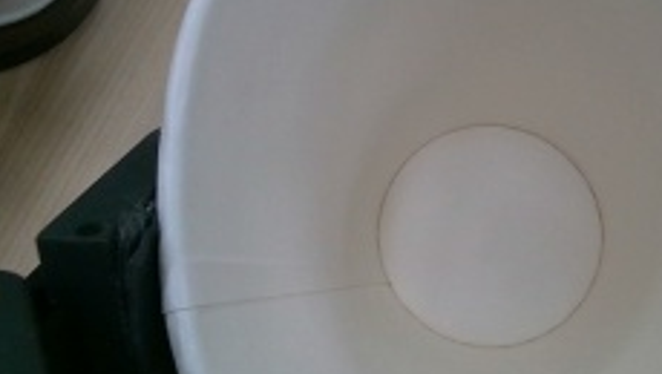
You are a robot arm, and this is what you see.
In this image, the depth of pixel (545, 303) is roughly 12.3 cm.
Seen from the camera, pixel (556, 116) lies at a depth of 11.1 cm.
Of pixel (519, 335) and pixel (211, 171), the more remote from the camera is pixel (519, 335).
From the viewpoint of this photo, pixel (208, 128) is 7.9 cm away.
In this image, the depth of pixel (113, 326) is roughly 7.0 cm.
Judging by eye, pixel (56, 153) is 24.9 cm from the camera.
The 3D distance between pixel (556, 116) and pixel (211, 171) comes to 6.5 cm.
The distance of pixel (113, 326) from pixel (208, 128) is about 2.5 cm.
